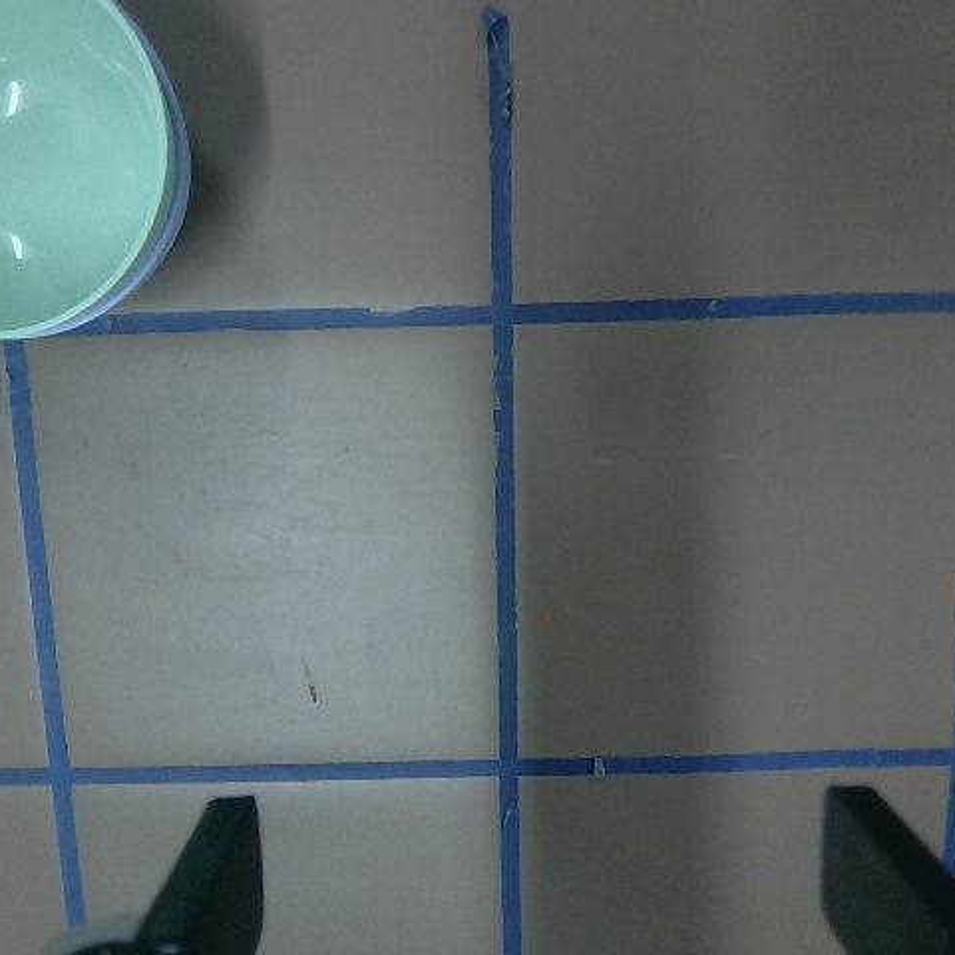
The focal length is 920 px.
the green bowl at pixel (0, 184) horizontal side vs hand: left
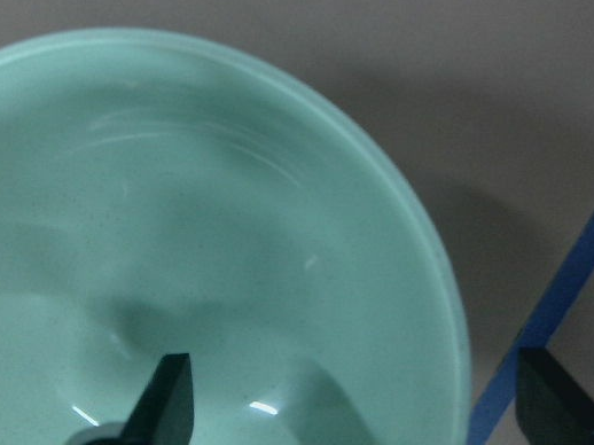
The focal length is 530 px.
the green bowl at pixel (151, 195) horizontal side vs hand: left
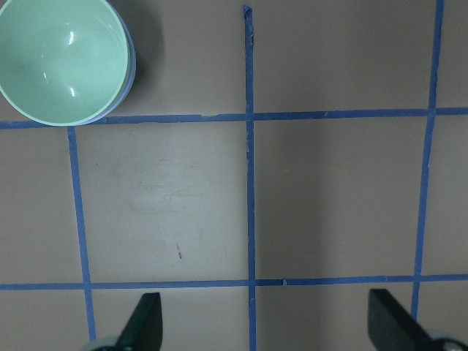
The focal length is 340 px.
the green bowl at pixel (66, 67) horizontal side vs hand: left
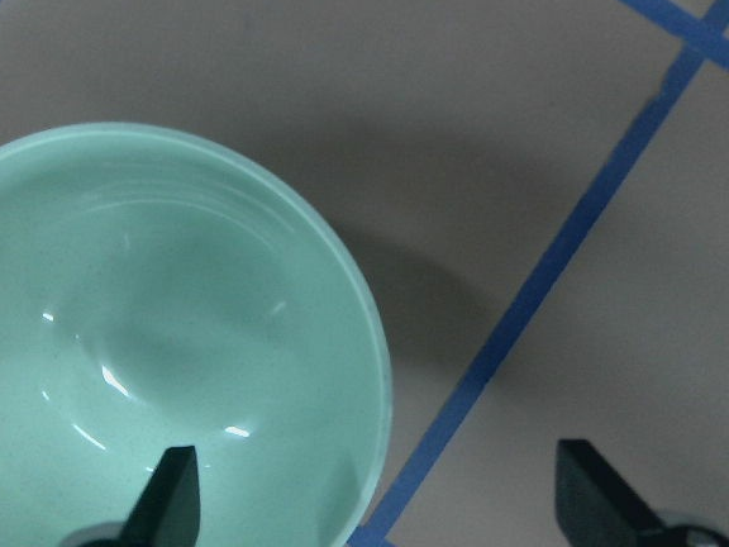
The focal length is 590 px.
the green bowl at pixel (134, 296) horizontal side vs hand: left
